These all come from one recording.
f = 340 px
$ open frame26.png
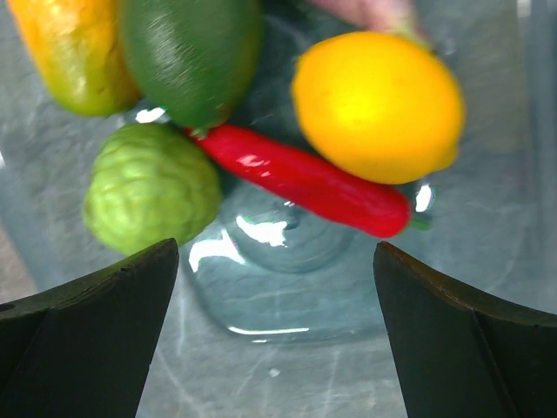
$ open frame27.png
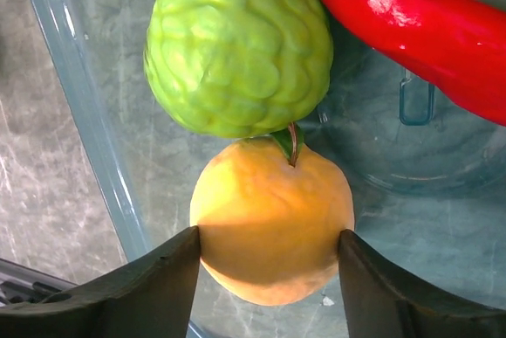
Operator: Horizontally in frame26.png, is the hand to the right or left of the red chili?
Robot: Left
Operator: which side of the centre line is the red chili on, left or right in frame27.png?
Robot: Right
